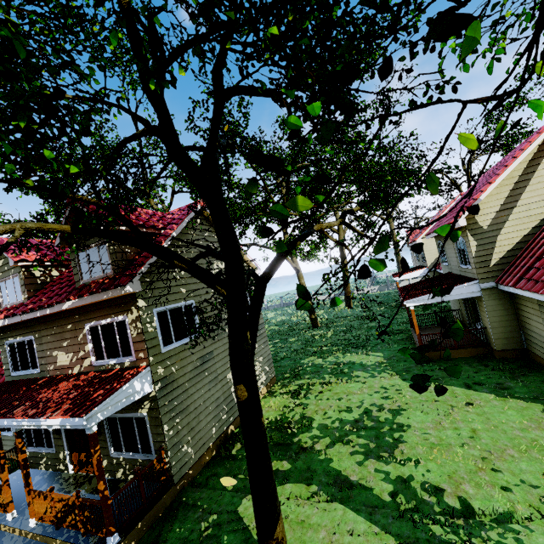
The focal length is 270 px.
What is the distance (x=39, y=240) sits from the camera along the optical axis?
38.5 ft

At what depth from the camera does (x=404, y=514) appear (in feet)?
19.2

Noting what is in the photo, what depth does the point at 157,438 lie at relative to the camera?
8.05 meters

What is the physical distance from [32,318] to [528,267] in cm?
1821

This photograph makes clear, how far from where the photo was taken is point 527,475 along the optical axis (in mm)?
6156

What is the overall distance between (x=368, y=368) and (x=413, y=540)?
30.2 ft

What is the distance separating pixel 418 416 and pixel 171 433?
8.07m

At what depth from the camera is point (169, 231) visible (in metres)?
9.72

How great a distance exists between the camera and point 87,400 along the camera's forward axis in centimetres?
691

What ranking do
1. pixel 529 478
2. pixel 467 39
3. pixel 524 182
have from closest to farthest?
pixel 467 39
pixel 529 478
pixel 524 182

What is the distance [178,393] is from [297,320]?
25.0 m

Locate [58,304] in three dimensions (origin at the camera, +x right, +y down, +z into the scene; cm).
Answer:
(-684, 105, 870)

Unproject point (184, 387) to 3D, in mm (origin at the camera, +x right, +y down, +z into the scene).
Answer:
(-2900, 3834, 9055)

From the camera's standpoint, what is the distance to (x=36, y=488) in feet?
30.4

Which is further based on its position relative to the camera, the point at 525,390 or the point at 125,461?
the point at 525,390

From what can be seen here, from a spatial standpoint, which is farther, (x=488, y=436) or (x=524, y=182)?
(x=524, y=182)

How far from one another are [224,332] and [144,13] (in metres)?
10.1

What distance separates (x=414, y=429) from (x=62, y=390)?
10858mm

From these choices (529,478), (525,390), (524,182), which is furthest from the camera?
(524,182)

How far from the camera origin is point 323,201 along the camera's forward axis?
186 centimetres

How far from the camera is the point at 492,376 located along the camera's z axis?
1066 centimetres

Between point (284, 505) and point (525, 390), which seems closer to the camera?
point (284, 505)

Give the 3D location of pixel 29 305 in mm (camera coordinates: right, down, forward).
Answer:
(-8545, 1182, 9578)
